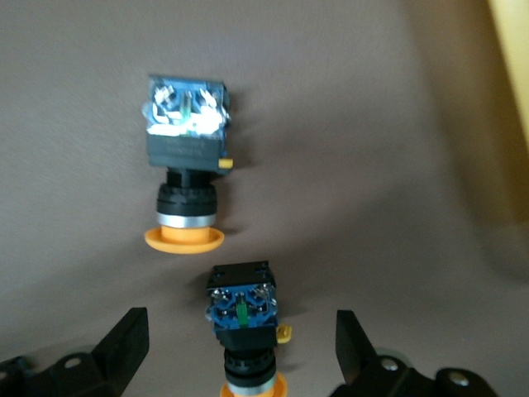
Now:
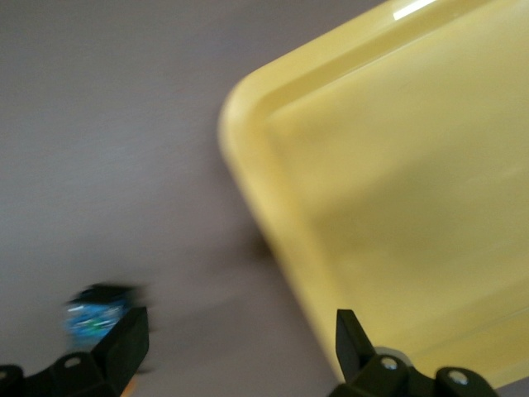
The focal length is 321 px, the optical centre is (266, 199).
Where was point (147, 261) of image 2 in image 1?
[253, 45]
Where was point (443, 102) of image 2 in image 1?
out of view
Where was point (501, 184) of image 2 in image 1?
out of view
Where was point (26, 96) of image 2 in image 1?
out of view
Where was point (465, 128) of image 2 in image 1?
out of view
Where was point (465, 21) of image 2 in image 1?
out of view
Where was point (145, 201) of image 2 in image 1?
out of view
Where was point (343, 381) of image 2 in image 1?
on the gripper
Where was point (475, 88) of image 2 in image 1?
out of view
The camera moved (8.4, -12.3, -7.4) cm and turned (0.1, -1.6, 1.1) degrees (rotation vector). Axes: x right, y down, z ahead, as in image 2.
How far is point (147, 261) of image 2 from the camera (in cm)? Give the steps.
Match in image 1: (253, 45)
Lens distortion: small
Without the rotation = (253, 45) rotated by (-0.1, 1.6, -1.1) degrees = (259, 46)
Shift in y = 46 - 261 = -215 px
Pixels from centre = 46 - 199 = -153 px
Depth = (focal length * move down - pixels from centre * move ahead) / shift = (321 * (-12.3) - (-153) * (-7.4)) / (-215) = (-3948.3 - 1132.2) / (-215) = -5080.5 / (-215) = 23.6 cm
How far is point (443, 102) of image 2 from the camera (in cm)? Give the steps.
Match in image 1: out of view, so can't triangulate
Depth ≈ 20.9 cm
